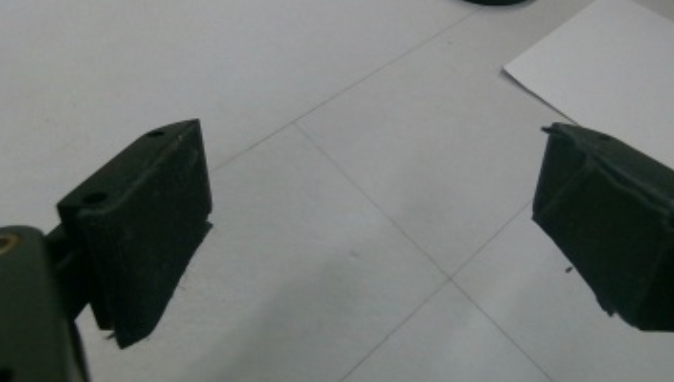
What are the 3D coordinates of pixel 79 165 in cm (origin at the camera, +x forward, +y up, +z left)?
(16.9, 1.1, 10.4)

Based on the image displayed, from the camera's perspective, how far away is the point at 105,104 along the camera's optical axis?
0.186 m

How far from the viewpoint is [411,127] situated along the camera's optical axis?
18.2cm

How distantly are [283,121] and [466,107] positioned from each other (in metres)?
0.084

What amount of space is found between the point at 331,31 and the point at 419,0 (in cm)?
5.6

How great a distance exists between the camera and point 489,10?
0.739 feet

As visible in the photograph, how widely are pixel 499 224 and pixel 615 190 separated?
3.43 inches

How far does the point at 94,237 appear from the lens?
0.217ft

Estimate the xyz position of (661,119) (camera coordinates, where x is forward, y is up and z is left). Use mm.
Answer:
(186, 33, -150)

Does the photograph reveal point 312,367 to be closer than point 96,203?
No

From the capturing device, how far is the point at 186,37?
0.689ft

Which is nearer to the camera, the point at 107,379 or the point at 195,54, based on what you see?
the point at 107,379

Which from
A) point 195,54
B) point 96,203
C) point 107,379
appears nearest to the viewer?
point 96,203

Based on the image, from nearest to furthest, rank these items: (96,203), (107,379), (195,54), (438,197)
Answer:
(96,203) → (107,379) → (438,197) → (195,54)

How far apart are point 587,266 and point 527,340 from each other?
65 millimetres

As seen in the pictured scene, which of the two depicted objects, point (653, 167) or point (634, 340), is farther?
point (634, 340)

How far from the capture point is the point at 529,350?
0.135 meters

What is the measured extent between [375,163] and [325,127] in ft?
0.092

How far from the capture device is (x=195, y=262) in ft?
0.488

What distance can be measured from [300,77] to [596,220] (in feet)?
0.488

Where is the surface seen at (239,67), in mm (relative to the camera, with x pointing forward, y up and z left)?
(199, 59, 47)

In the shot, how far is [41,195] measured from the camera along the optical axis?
0.161m

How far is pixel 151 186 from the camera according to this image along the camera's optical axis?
77 millimetres
